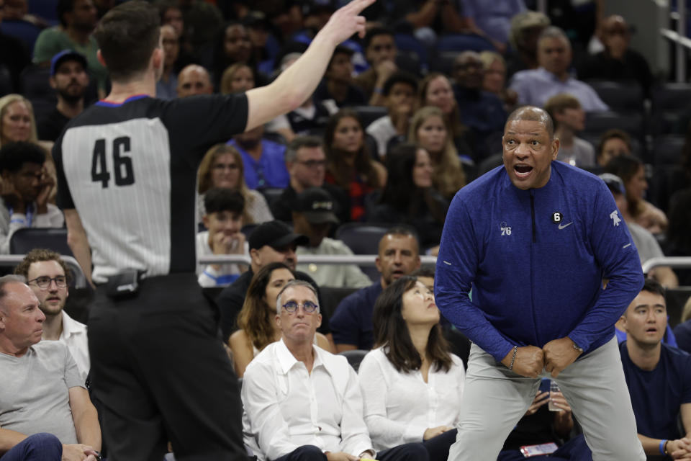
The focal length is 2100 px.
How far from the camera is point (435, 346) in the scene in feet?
39.7

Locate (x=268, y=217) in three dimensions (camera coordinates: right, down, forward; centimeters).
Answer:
(-63, -10, 1709)

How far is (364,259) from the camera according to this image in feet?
46.0

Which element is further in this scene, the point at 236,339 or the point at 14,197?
the point at 14,197

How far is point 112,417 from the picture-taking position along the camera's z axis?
6977mm

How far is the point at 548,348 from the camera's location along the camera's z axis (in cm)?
881

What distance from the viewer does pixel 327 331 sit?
44.0ft

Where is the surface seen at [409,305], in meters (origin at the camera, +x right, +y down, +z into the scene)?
(0.37, 0.43, 12.02)

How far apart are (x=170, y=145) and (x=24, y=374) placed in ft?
13.1

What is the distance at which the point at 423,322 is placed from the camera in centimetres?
1196

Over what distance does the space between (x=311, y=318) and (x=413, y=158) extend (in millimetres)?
5881

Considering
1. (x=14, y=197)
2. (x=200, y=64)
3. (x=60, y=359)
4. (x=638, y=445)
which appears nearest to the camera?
(x=638, y=445)

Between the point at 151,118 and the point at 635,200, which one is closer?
the point at 151,118

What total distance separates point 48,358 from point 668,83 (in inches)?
599

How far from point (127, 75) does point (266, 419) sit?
4199 mm

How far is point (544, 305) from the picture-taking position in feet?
29.3

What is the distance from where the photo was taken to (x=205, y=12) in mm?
24047

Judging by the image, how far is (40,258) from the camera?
12.0 metres

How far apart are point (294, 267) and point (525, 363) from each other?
5202mm

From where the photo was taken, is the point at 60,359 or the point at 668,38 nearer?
the point at 60,359

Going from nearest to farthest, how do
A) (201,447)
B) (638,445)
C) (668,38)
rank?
1. (201,447)
2. (638,445)
3. (668,38)

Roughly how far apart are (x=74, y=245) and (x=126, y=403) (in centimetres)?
86

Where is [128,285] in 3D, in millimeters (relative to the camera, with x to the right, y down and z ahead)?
(-712, 181, 6875)
